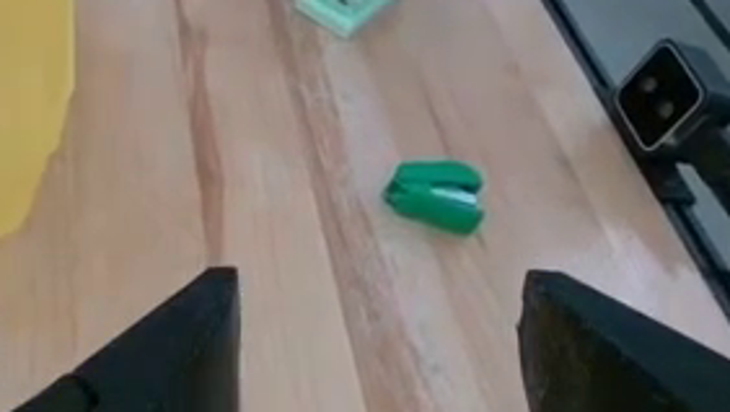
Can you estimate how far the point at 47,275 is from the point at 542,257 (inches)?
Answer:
7.9 inches
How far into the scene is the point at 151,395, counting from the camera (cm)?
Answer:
7.1 centimetres
